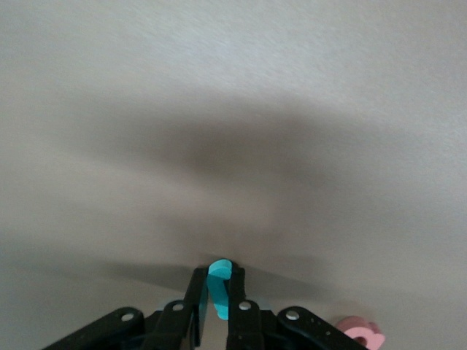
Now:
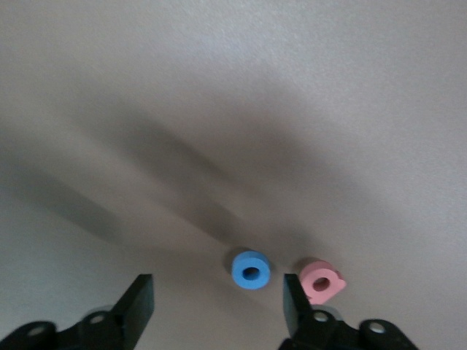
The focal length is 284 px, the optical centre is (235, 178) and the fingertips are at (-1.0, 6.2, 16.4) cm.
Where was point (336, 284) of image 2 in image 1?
[374, 341]
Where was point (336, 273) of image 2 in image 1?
[370, 329]
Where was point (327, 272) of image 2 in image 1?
[359, 330]
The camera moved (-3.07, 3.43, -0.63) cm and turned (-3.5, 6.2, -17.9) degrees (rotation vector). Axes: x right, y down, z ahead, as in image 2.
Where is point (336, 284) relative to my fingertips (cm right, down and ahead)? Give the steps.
Same point in image 1: (374, 341)
Lens distortion: small
Corrected for the turn = (374, 341) rotated by (3.5, -6.2, 17.9) degrees = (285, 341)
Parallax in y = 341 - 284 = 57 px
Pixels from centre = 341 - 178 = 163 px
Depth = (focal length × move down - pixels from centre × move ahead) / parallax = (284 × 3.43 - 163 × (-0.63)) / 57 = (974.12 - (-102.69)) / 57 = 1076.81 / 57 = 18.9 cm
Right of the camera ≈ 6.8 cm
Down from the camera ≈ 7.2 cm
Offset = (right, down, depth) - fingertips = (6.8, 7.2, 18.9) - (-1.0, 6.2, 16.4) = (7.8, 1.0, 2.5) cm
Between the fingers? no
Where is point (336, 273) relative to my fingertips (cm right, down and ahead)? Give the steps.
Same point in image 1: (370, 329)
Lens distortion: small
Corrected for the turn = (370, 329) rotated by (3.5, -6.2, 17.9) degrees = (285, 330)
Parallax in y = 330 - 273 = 57 px
Pixels from centre = 330 - 178 = 152 px
Depth = (focal length × move down - pixels from centre × move ahead) / parallax = (284 × 3.43 - 152 × (-0.63)) / 57 = (974.12 - (-95.76)) / 57 = 1069.88 / 57 = 18.8 cm
Right of the camera = (x - centre x) × depth / focal length = (336 - 235) × 18.8 / 284 = 6.7 cm
Down from the camera = (y - centre y) × depth / focal length = (273 - 178) × 18.8 / 284 = 6.3 cm
Offset = (right, down, depth) - fingertips = (6.7, 6.3, 18.8) - (-1.0, 6.2, 16.4) = (7.7, 0.1, 2.4) cm
Between the fingers? no
